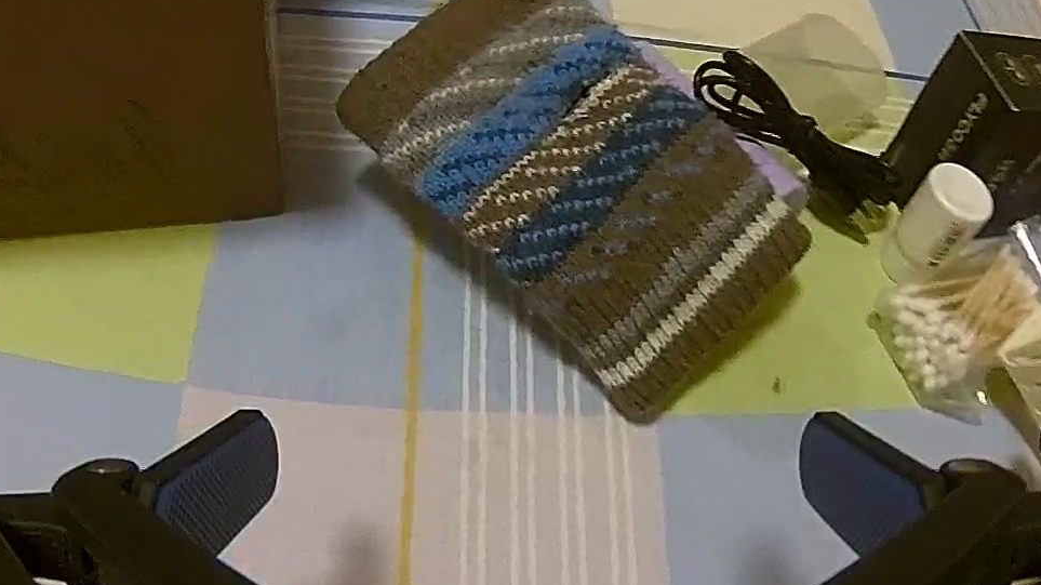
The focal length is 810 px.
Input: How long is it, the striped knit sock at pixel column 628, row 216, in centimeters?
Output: 13.7
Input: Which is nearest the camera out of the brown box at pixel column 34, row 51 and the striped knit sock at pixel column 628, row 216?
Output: brown box
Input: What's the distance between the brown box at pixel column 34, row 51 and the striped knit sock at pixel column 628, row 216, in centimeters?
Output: 17.4
